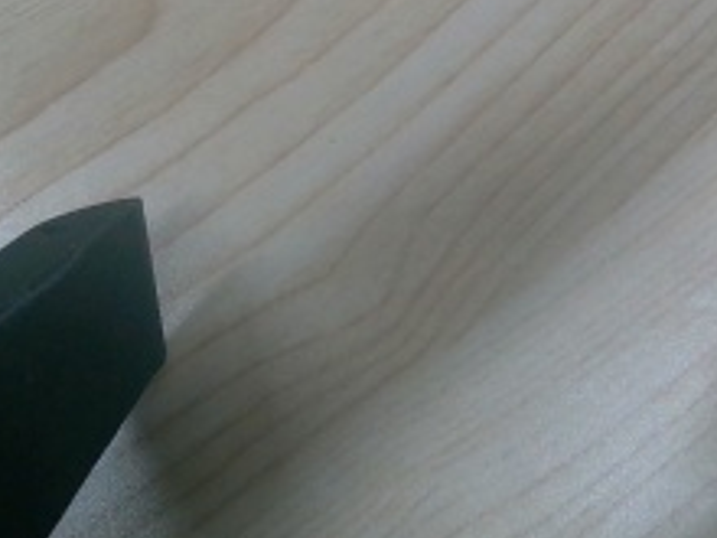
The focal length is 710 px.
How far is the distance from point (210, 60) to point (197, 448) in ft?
0.25

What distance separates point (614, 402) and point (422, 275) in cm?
4.3

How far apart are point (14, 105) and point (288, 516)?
0.315 ft

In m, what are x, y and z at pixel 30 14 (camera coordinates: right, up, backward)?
(-0.069, 0.054, -0.155)

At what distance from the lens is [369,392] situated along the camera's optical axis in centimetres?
13.2

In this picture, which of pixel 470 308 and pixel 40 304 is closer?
pixel 40 304

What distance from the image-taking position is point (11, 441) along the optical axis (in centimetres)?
6.9

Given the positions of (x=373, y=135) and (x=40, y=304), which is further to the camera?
(x=373, y=135)

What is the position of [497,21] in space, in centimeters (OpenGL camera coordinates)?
(3.0, 5.3, -14.7)

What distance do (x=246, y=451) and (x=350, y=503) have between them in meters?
0.02

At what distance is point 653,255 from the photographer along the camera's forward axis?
0.13m

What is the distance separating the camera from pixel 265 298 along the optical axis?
0.453 ft

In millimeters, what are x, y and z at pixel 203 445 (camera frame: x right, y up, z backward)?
(-27, -31, -133)

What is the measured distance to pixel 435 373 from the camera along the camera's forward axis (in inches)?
5.11

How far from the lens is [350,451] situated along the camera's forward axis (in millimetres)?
129

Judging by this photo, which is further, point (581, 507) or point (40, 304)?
point (581, 507)

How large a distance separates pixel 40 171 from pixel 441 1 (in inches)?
3.46

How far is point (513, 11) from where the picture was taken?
0.15 m

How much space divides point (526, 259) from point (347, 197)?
0.04m

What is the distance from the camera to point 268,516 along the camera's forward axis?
129 mm

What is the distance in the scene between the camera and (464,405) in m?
0.13
